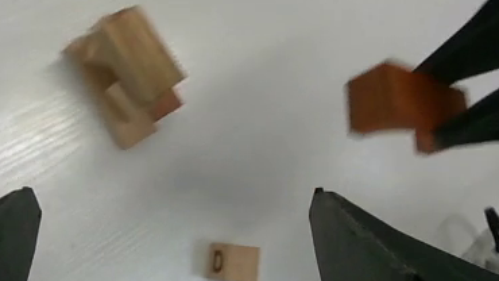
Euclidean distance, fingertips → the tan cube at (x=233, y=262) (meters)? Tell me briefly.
The gap is 0.277 m.

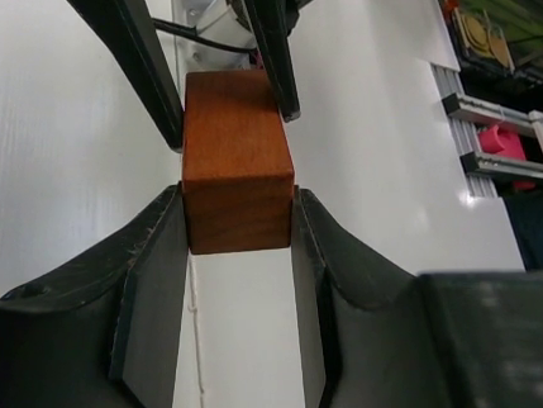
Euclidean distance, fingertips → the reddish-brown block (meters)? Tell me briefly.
The gap is 0.020 m.

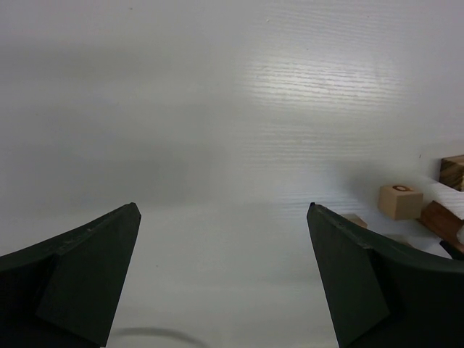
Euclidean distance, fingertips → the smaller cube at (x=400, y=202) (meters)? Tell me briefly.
The gap is 0.227 m.

